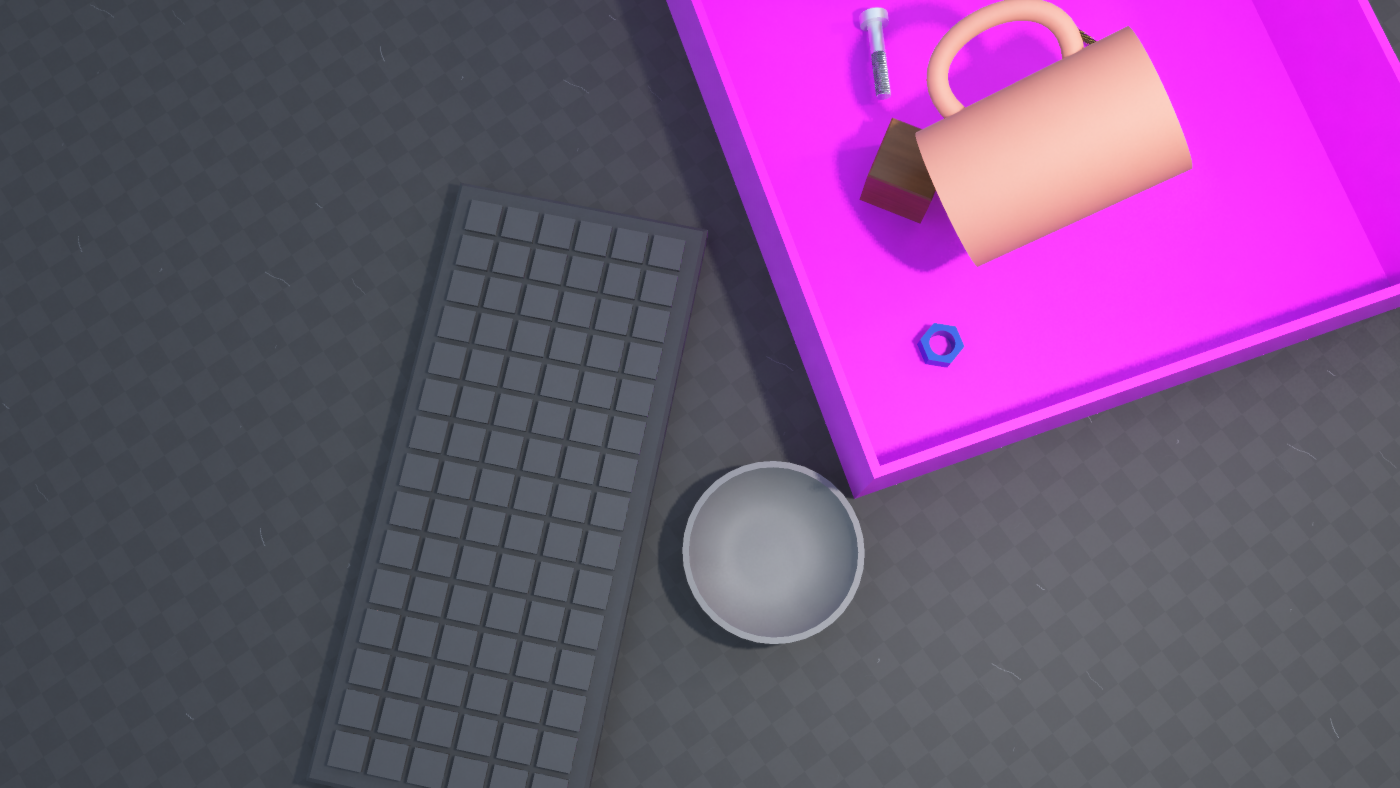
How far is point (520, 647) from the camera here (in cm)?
57.0

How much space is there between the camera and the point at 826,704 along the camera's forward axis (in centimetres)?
57.7

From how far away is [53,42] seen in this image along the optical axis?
651 mm

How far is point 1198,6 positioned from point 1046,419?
270mm

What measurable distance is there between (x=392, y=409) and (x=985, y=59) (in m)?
0.361

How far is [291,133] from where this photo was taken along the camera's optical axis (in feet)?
2.097

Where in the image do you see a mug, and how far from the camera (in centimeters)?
[1047, 134], 51.4 centimeters

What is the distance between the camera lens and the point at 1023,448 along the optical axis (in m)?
0.601

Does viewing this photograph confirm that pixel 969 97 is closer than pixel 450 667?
No

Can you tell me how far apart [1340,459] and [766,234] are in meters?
0.307

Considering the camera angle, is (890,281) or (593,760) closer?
(593,760)

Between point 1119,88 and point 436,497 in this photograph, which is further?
point 436,497

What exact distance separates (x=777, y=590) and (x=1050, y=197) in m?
0.222

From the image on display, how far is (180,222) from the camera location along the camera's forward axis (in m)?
0.630

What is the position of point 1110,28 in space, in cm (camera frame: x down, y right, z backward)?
(-19.5, 21.9, -64.4)

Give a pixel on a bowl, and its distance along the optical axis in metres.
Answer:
(773, 552), 0.588 metres

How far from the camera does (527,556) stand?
57.9cm

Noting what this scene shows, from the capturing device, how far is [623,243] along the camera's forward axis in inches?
23.90

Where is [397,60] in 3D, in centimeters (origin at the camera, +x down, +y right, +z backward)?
(-17.9, -16.3, -64.7)
